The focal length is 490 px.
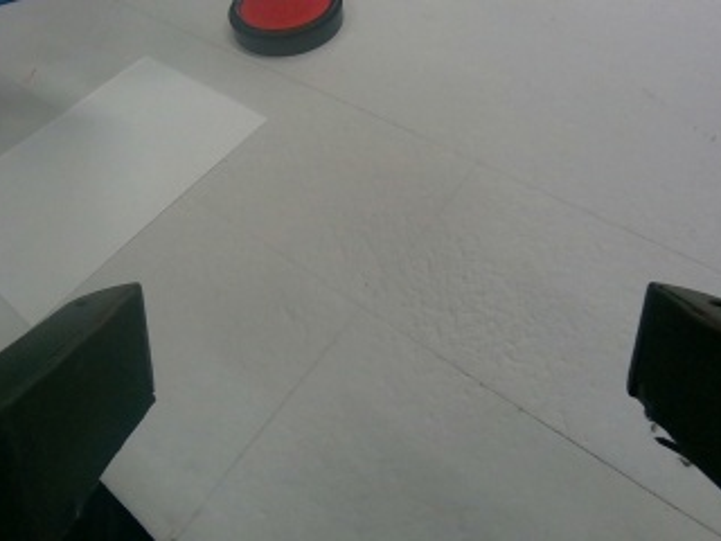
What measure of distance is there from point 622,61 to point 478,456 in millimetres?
220

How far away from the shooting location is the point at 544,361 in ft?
0.592

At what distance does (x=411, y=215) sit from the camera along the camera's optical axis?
0.715 ft

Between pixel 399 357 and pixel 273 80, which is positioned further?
pixel 273 80

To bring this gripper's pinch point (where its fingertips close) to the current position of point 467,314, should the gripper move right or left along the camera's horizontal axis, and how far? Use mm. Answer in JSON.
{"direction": "right", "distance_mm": 36}

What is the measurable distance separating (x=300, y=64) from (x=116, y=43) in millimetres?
124

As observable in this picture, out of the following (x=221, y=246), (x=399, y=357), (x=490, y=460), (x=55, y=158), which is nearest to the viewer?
(x=490, y=460)

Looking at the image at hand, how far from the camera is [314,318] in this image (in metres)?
0.195

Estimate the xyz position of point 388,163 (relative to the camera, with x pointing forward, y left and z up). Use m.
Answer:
(0.234, -0.013, 0.051)

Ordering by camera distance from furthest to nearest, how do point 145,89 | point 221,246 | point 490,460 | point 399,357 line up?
1. point 145,89
2. point 221,246
3. point 399,357
4. point 490,460

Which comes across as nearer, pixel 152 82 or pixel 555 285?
pixel 555 285

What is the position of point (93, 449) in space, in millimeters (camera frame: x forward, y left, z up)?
(68, 38, -25)

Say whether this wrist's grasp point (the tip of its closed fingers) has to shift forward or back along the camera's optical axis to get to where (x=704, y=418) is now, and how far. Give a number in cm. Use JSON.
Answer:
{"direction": "back", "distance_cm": 3.6}

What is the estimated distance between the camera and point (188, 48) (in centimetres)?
29.3

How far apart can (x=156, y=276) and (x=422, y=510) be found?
5.60 inches

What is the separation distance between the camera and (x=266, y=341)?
7.55 inches

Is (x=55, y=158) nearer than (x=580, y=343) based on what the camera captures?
No

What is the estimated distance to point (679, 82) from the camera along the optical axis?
9.82 inches

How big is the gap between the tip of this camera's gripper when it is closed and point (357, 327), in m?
0.081

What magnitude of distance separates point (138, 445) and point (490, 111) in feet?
0.712

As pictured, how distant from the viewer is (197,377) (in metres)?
0.186

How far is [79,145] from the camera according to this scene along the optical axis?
256mm

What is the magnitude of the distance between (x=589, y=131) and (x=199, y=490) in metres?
0.228

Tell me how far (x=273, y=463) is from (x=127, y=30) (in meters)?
0.288

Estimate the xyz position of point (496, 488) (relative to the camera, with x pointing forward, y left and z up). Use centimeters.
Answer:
(16.0, -4.4, -7.0)

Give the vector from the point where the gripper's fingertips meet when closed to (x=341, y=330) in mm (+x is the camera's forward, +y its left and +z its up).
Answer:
(79, 13, -17)

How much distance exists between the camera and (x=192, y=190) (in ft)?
0.769
